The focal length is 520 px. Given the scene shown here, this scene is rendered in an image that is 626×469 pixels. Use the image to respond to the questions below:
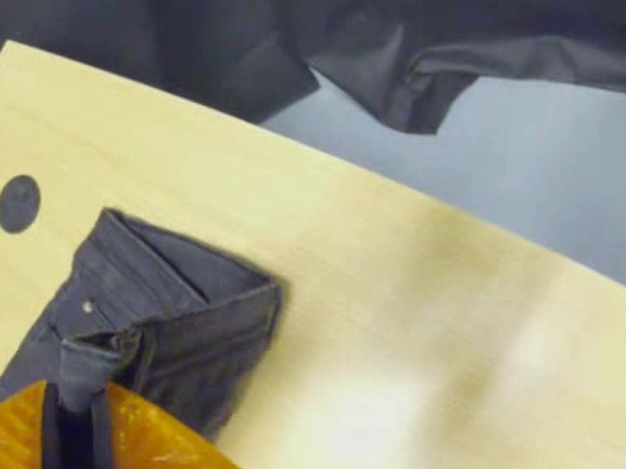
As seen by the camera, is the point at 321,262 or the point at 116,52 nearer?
the point at 321,262

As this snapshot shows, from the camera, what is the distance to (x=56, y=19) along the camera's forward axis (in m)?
0.468

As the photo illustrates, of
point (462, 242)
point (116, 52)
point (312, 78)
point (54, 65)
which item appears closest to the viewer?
point (462, 242)

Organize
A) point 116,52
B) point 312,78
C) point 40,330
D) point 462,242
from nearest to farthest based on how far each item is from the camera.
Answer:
point 462,242, point 40,330, point 116,52, point 312,78

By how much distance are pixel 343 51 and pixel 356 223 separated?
77.3 centimetres

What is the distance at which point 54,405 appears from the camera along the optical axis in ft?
0.341

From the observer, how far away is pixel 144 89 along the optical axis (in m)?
0.378

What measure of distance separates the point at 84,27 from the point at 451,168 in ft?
2.589

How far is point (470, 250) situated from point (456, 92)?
84.9 centimetres

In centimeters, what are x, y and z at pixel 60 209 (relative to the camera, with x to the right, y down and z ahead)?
(-21.0, -2.2, 38.7)

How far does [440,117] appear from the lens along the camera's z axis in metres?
1.048

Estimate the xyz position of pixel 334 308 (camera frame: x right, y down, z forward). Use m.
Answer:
(0.015, 0.050, 0.312)

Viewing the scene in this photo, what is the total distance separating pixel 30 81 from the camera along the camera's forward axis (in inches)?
16.48

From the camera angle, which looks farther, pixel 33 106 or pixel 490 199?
pixel 490 199

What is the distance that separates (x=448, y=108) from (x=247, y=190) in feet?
2.712

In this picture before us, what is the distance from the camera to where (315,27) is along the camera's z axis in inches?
36.16

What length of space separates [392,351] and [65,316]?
0.234 meters

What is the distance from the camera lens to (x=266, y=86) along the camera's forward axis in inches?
42.46

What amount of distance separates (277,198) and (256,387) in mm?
139

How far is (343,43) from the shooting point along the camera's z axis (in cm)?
96.1

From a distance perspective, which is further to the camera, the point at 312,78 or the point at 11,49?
the point at 312,78

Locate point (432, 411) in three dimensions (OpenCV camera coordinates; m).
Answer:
(0.083, 0.116, 0.286)

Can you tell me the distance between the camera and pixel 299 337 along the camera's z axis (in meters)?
0.317
